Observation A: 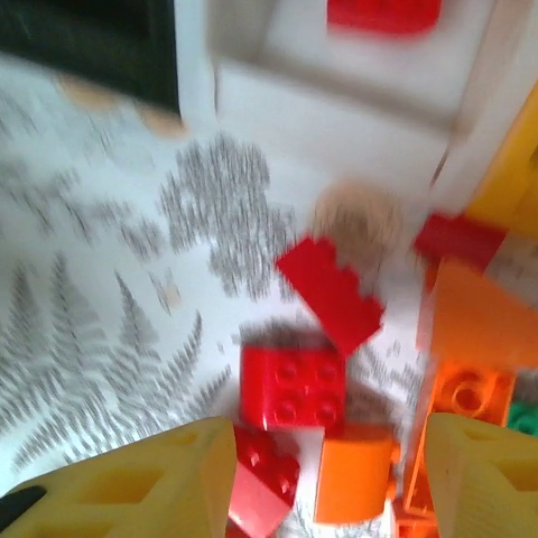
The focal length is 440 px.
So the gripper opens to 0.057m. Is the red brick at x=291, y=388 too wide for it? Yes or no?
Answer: No.
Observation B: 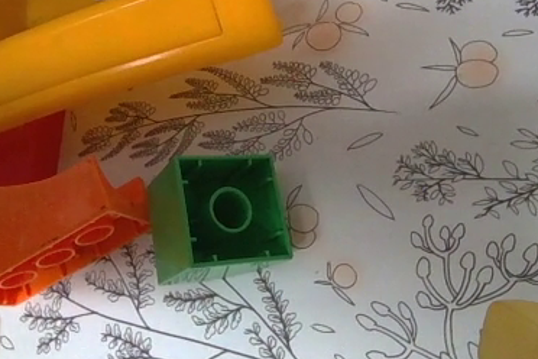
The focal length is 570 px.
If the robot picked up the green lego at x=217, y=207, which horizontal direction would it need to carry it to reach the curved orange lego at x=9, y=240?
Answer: Left.
